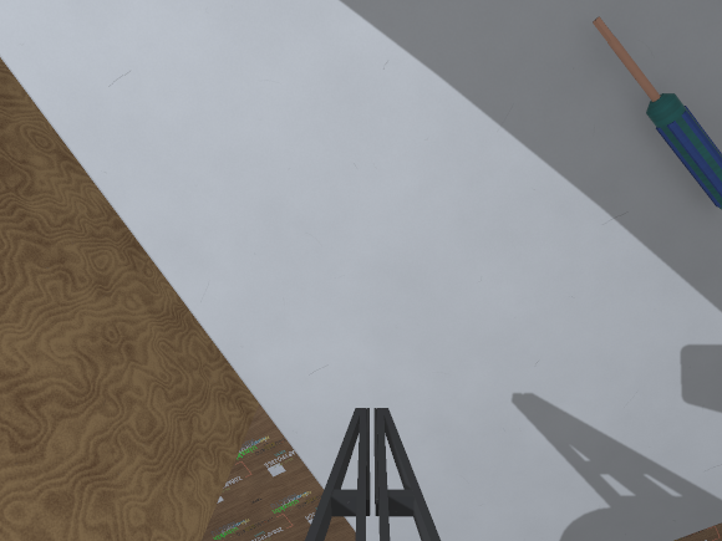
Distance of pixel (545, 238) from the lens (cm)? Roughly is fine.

20 centimeters, roughly.

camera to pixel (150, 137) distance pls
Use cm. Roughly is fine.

About 19 centimeters from the camera.

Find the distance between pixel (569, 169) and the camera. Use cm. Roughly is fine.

The depth is 19 centimeters.

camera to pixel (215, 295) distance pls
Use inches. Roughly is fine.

I'd estimate 8 inches.

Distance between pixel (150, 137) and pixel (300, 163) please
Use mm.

Around 66 millimeters.

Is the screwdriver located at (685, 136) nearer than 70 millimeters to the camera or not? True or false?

False.

